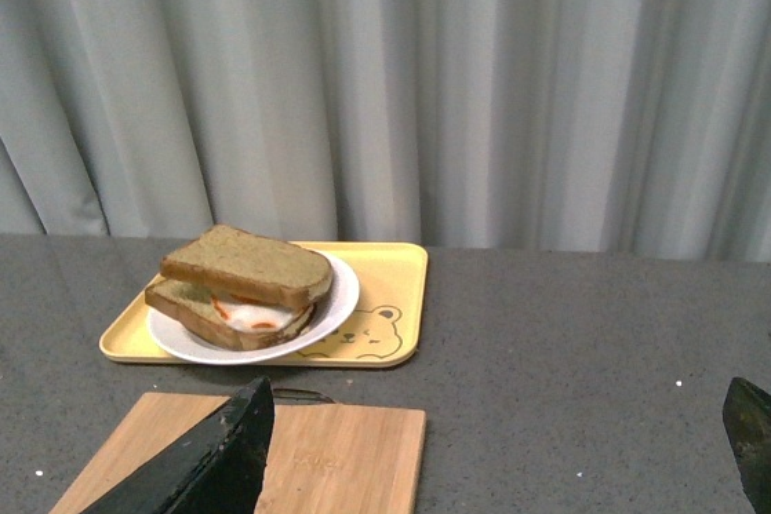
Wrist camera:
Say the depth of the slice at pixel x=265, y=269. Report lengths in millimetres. That's 514 mm.
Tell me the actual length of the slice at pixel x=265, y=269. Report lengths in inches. I'd put the slice at pixel x=265, y=269 at 5.8 in.
